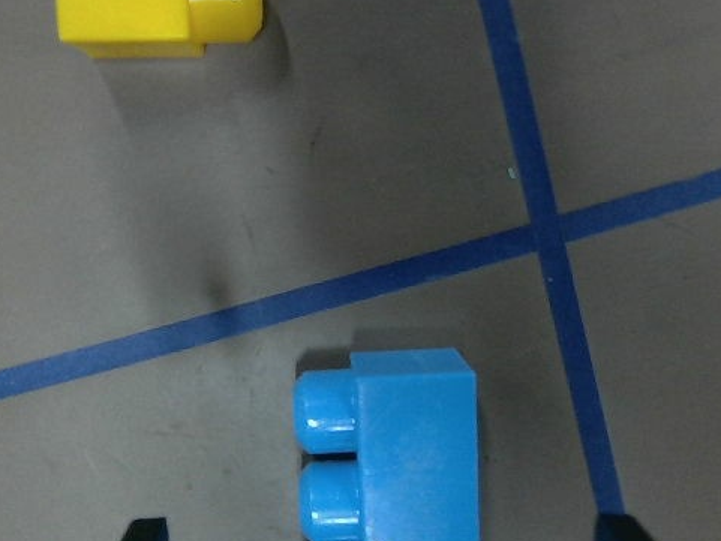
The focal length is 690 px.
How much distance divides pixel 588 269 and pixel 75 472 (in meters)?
0.195

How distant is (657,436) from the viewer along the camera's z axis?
0.256 meters

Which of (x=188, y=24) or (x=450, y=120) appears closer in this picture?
(x=188, y=24)

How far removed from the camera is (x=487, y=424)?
0.252 meters

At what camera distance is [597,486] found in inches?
10.11

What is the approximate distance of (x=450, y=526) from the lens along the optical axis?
0.224 m

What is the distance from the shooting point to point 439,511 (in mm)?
223

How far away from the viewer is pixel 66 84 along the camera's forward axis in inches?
8.94

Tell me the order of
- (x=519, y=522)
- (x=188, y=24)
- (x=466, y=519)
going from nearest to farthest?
1. (x=188, y=24)
2. (x=466, y=519)
3. (x=519, y=522)

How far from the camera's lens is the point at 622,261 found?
24.6 centimetres

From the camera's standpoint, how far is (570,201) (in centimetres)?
24.2

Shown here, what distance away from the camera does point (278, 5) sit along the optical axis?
0.228m

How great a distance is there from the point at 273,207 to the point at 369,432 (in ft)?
0.267

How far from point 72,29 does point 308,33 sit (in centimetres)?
7.4

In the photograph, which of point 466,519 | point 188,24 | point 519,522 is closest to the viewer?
point 188,24

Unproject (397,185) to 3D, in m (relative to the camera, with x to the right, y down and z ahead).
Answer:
(0.013, -0.029, 0.238)

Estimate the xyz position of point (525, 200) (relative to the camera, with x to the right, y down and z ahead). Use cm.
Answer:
(5.6, -2.4, 24.1)

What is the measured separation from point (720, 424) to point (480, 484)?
0.089 metres

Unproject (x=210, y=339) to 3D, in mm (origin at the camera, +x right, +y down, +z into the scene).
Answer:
(-52, 24, 241)

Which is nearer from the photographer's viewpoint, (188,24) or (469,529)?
(188,24)

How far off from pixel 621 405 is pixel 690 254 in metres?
0.058

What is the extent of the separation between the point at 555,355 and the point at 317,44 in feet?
0.444

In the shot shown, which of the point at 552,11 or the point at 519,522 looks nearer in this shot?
the point at 552,11
